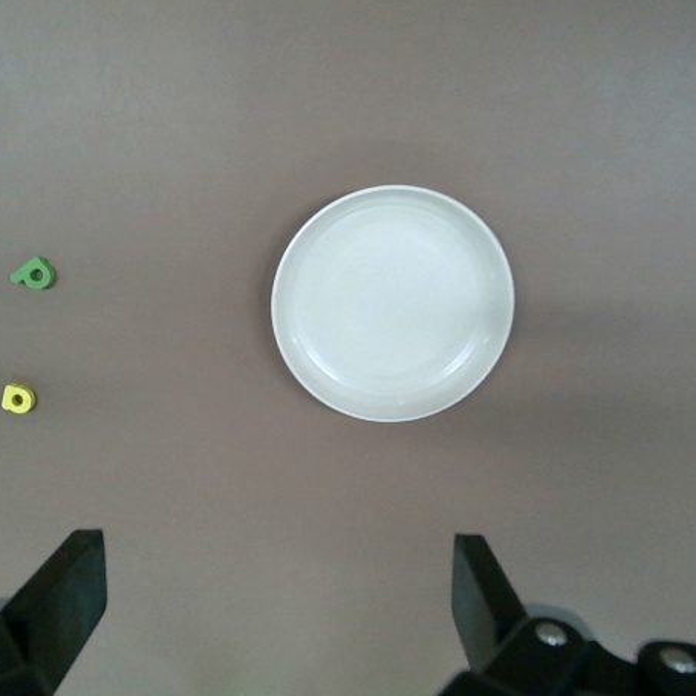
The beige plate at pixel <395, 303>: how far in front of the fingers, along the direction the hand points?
13.7 inches.
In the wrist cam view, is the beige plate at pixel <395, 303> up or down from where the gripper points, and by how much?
Up 1.7 inches.
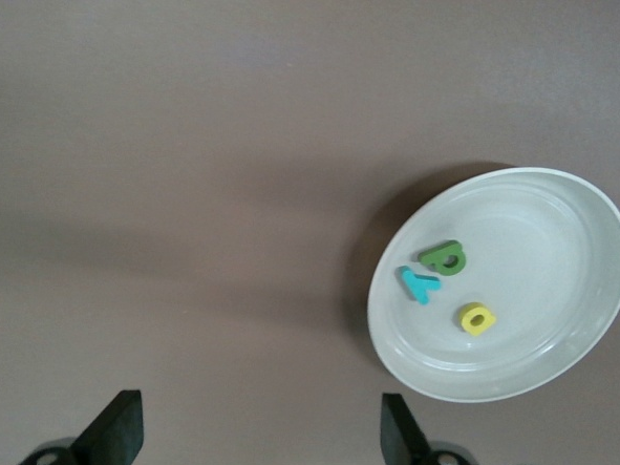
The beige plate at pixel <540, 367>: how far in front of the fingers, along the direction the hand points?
6.6 inches.
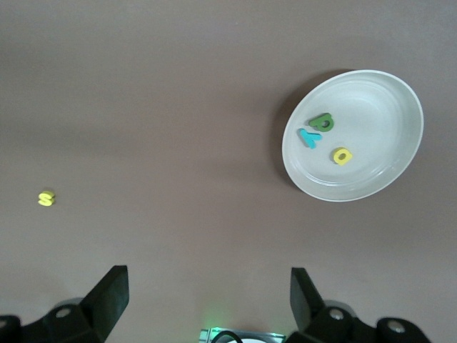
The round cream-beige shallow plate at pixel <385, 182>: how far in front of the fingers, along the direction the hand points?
10.3 inches.
